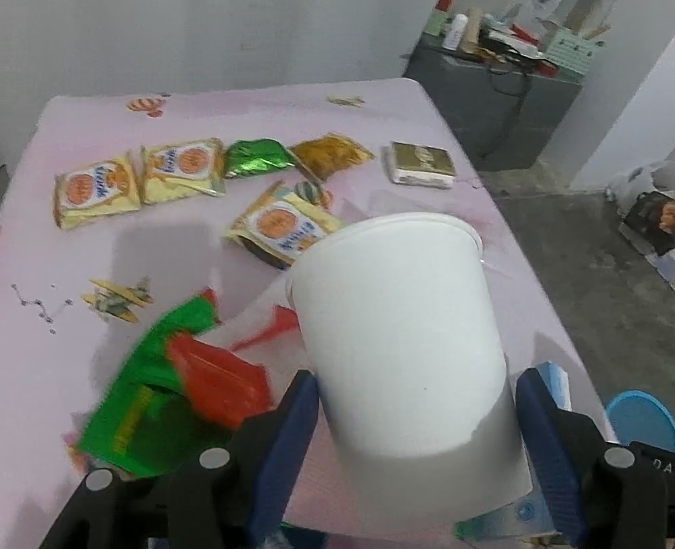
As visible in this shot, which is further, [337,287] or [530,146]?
[530,146]

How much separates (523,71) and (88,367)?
112.7 cm

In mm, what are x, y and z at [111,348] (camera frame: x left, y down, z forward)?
(182, 56, 290)

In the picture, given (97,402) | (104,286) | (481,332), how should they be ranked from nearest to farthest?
1. (481,332)
2. (97,402)
3. (104,286)

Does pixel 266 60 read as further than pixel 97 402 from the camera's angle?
Yes

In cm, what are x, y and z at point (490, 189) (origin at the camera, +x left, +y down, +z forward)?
(-47.5, -27.2, 122.5)

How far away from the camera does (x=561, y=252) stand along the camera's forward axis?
112.4 cm

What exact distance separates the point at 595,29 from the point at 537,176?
1.898 ft

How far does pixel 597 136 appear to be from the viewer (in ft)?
3.712

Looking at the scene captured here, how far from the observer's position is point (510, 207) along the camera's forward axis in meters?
1.193

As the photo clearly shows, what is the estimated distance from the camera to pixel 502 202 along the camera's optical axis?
1.203 m

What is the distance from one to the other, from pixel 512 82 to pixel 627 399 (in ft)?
2.723

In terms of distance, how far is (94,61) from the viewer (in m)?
0.727

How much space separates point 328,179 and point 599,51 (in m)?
1.178

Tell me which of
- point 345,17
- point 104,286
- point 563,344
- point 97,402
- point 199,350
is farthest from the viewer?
point 345,17

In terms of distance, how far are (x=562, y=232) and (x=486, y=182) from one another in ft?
0.968

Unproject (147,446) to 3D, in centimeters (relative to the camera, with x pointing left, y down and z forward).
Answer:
(9.8, 8.3, 17.8)

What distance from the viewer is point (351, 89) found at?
596mm

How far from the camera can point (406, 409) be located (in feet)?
0.322

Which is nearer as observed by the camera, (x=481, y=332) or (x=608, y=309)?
(x=481, y=332)

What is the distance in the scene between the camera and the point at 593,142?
115.4cm

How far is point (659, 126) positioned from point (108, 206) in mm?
1643

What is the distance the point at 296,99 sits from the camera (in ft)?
1.803
